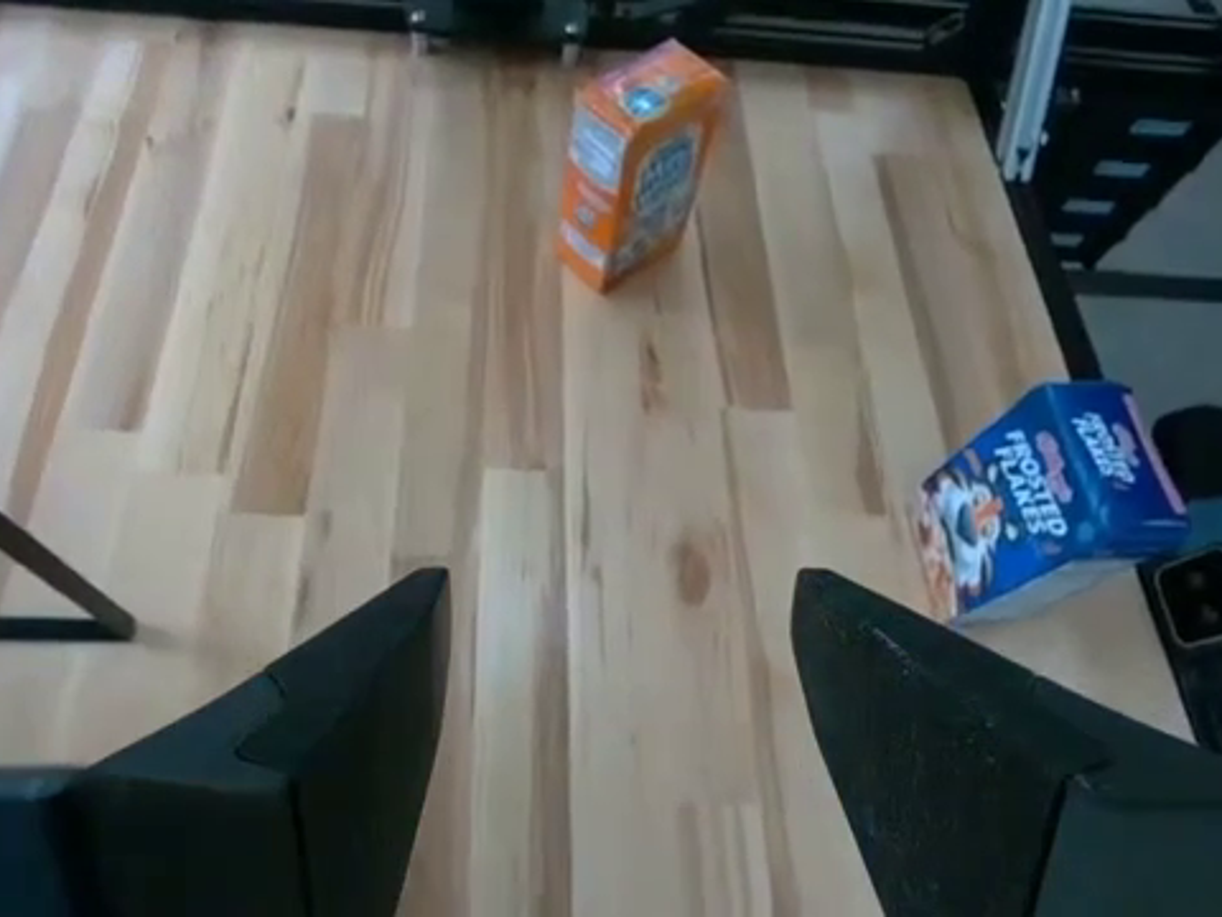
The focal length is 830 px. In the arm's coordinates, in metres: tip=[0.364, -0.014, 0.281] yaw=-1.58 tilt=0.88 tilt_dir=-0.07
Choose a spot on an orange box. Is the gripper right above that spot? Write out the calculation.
Orange box: pixel (650, 105)
Where the gripper would land: (536, 841)
Offset right in the image: about 0.044 m
Offset up in the image: about 0.316 m
Image right, in the arm's axes = (cos(yaw), sin(yaw)) = (cos(-1.58), sin(-1.58)) = (-0.009, -1.000)
Image up, in the arm's axes = (-sin(yaw), cos(yaw)) = (1.000, -0.009)
Move = offset right * image right + offset up * image up = 0.044 * (-0.009, -1.000) + 0.316 * (1.000, -0.009) = (0.316, -0.047) m
New position = tip + move = (0.364, -0.014) + (0.316, -0.047) = (0.680, -0.061) m
Distance to move = sqrt(0.316^2 + (-0.047)^2) = 0.319 m
Lined up (within 0.02 m)? 0.319 >= 0.02, so no
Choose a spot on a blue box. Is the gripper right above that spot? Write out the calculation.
Blue box: pixel (1052, 505)
Where the gripper would land: (536, 841)
Offset right in the image: about 0.211 m
Offset up in the image: about 0.121 m
Image right, in the arm's axes = (cos(yaw), sin(yaw)) = (cos(-1.58), sin(-1.58)) = (-0.009, -1.000)
Image up, in the arm's axes = (-sin(yaw), cos(yaw)) = (1.000, -0.009)
Move = offset right * image right + offset up * image up = 0.211 * (-0.009, -1.000) + 0.121 * (1.000, -0.009) = (0.119, -0.212) m
New position = tip + move = (0.364, -0.014) + (0.119, -0.212) = (0.483, -0.226) m
Distance to move = sqrt(0.119^2 + (-0.212)^2) = 0.243 m
Lined up (within 0.02 m)? 0.243 >= 0.02, so no
